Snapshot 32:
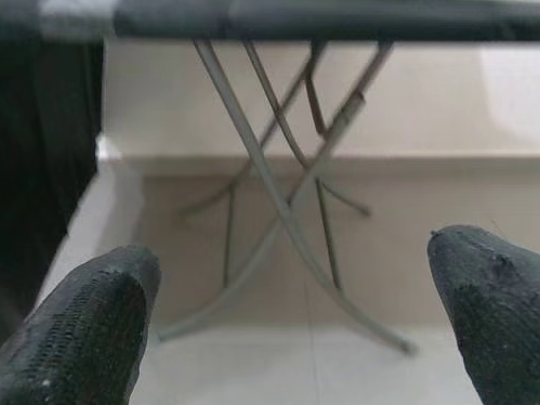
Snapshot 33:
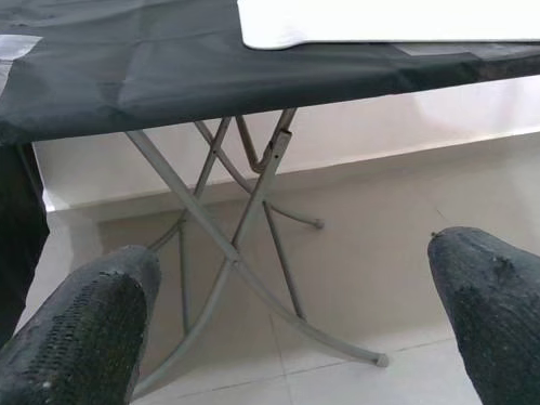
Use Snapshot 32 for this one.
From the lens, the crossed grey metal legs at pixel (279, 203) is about 80.4 centimeters away.
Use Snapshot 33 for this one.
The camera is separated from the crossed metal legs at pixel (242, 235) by 77.0 centimeters.
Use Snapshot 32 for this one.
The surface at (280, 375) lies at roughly 94.4 centimeters from the camera.
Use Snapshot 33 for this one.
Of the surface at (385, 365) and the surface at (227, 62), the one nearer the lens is the surface at (227, 62).
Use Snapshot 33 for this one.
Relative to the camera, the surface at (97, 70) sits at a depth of 41.0 centimeters.
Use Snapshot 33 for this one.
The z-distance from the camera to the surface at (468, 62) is 37.1 centimeters.
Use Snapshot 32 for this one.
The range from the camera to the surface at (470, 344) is 8.2 centimeters.
